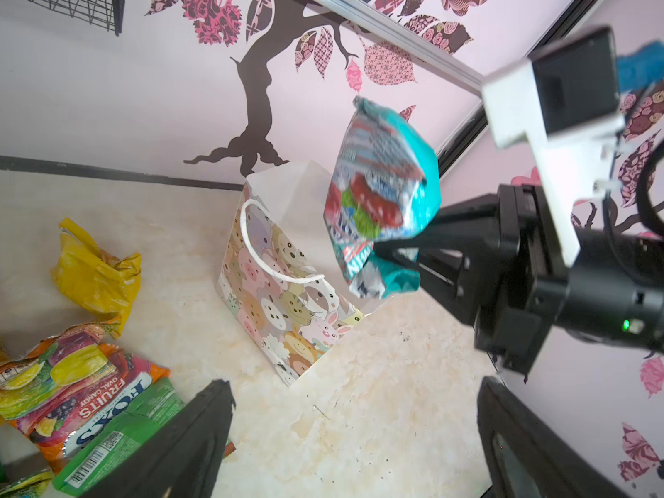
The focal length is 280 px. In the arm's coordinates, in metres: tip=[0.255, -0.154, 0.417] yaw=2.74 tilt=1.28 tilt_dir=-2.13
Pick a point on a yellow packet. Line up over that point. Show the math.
Yellow packet: at (96, 279)
Where the gripper would land: (202, 495)
Gap right in the picture ≈ -0.208 m
Gap up in the picture ≈ 0.195 m
Picture right, in the arm's axes = (cos(yaw), sin(yaw)) = (cos(2.74), sin(2.74)) = (-0.920, 0.391)
Picture up, in the arm's axes = (-sin(yaw), cos(yaw)) = (-0.391, -0.920)
Move = gap right × picture right + gap up × picture up = -0.208 × (-0.920, 0.391) + 0.195 × (-0.391, -0.920) = (0.115, -0.261) m
Goal = tip + move = (0.255, -0.154) + (0.115, -0.261) = (0.370, -0.415) m
Length of the move = √(0.115² + (-0.261)²) = 0.285 m
Lined up to begin with (within 0.02 m)? 0.285 ≥ 0.02, so no
